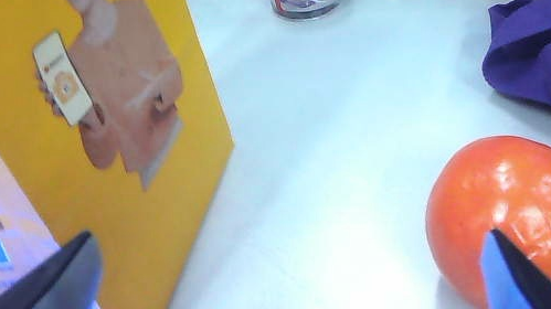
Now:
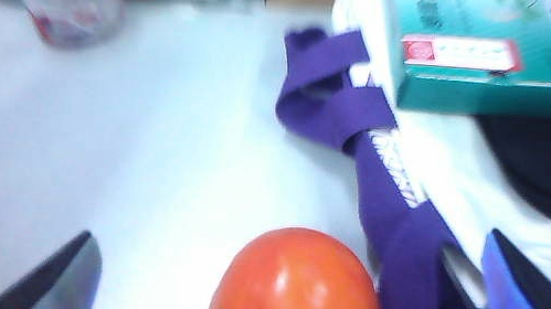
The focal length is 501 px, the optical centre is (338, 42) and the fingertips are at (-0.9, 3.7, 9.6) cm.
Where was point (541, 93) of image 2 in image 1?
out of view
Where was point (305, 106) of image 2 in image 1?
[513, 66]
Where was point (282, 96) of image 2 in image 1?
[489, 53]
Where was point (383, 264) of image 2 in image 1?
out of view
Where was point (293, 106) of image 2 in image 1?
[500, 66]
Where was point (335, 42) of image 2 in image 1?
out of view
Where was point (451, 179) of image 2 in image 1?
out of view
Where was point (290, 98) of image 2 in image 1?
[498, 57]
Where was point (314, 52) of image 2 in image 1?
[525, 9]
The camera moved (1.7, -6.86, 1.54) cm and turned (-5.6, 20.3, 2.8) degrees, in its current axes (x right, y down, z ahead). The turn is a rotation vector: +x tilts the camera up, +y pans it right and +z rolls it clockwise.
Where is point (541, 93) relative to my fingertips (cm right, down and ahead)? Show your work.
Match in image 1: out of view, so can't triangulate
Estimated depth ≈ 29.4 cm
Right of the camera = (x − centre x) × depth ÷ focal length = (541 − 338) × 29.4 ÷ 501 = 11.9 cm
Down from the camera = (y − centre y) × depth ÷ focal length = (93 − 42) × 29.4 ÷ 501 = 3.0 cm
From the fingertips = (right, down, depth) − fingertips = (11.9, 3.0, 29.4) − (-0.9, 3.7, 9.6) = (12.8, -0.7, 19.8) cm
If I closed now, would that point be between the fingertips? no
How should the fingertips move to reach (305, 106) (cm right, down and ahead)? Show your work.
Match in image 1: (513, 66)
Lens distortion: small
Corrected for the turn = (513, 66) rotated by (5.6, -20.3, -2.8) degrees = (329, 13)
Parallax in y = 13 − 106 = -93 px
Pixels from centre = 13 − 42 = -29 px
Depth = (focal length × move down − pixels from centre × move ahead) ÷ parallax = (501 × (-6.86) − (-29) × 1.54) ÷ (-93) = (-3436.86 − (-44.66)) ÷ (-93) = -3392.2 ÷ (-93) = 36.5 cm
Right of the camera = (x − centre x) × depth ÷ focal length = (305 − 338) × 36.5 ÷ 501 = -2.4 cm
Down from the camera = (y − centre y) × depth ÷ focal length = (106 − 42) × 36.5 ÷ 501 = 4.7 cm
From the fingertips = (right, down, depth) − fingertips = (-2.4, 4.7, 36.5) − (-0.9, 3.7, 9.6) = (-1.5, 1.0, 26.9) cm
If I closed now, would that point be between the fingertips? no
